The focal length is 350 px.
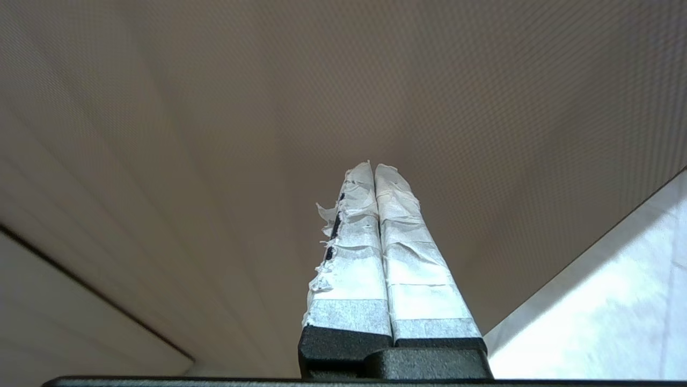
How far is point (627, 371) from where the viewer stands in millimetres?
797

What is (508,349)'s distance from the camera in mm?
815

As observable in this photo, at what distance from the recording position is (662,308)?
87.3 centimetres

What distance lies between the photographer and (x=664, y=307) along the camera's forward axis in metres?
0.877

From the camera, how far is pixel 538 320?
855mm

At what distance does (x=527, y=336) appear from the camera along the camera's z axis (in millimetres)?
834

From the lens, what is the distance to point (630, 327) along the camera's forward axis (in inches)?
33.10

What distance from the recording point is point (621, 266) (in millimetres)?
948
